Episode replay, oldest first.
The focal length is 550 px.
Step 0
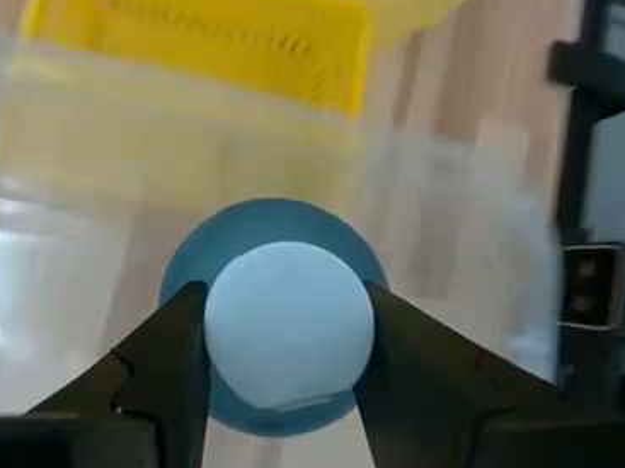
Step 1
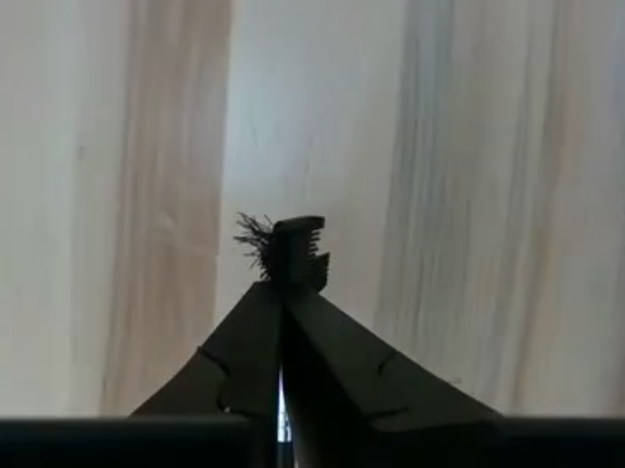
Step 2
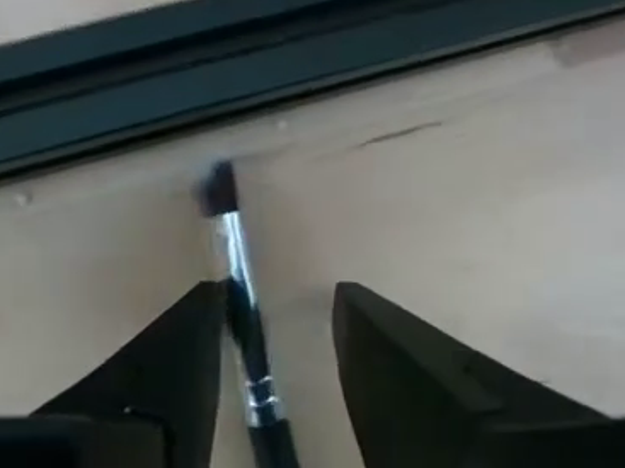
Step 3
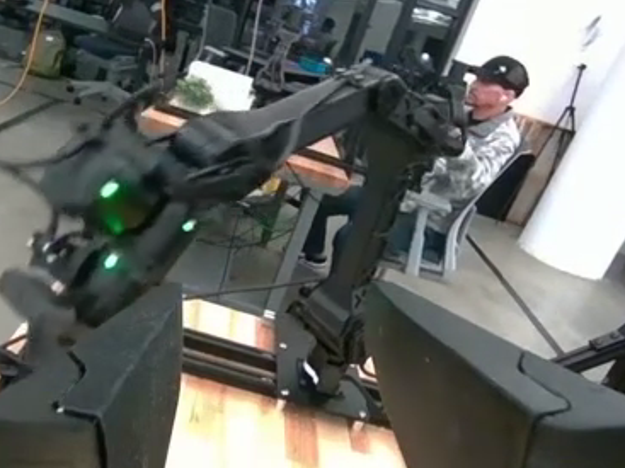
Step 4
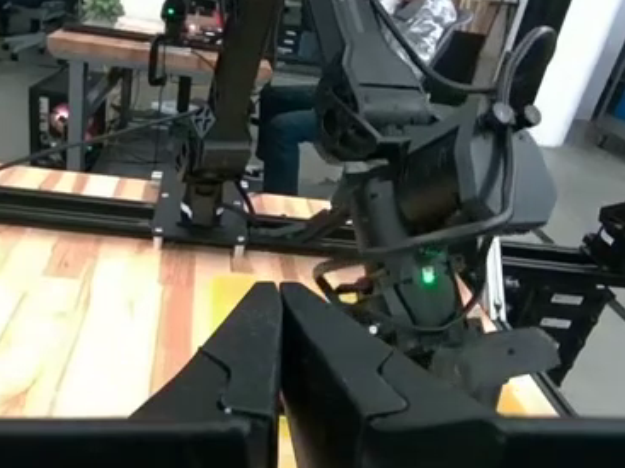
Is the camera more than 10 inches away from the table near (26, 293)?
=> Yes.
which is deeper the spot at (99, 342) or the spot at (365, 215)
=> The spot at (99, 342).
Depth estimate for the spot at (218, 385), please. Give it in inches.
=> 2.5 inches.
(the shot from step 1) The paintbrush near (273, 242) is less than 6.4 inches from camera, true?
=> Yes.
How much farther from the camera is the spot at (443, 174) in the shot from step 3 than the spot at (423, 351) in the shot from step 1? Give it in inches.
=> 87.6 inches.
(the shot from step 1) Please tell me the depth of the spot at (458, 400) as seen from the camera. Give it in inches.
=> 2.6 inches.
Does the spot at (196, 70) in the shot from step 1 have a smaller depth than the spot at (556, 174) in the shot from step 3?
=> Yes.
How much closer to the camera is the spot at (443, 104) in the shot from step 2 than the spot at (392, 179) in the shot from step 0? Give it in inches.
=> 7.8 inches.
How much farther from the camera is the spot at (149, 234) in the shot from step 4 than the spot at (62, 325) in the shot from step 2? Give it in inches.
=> 24.0 inches.
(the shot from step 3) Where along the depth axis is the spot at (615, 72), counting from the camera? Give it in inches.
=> 170.2 inches.
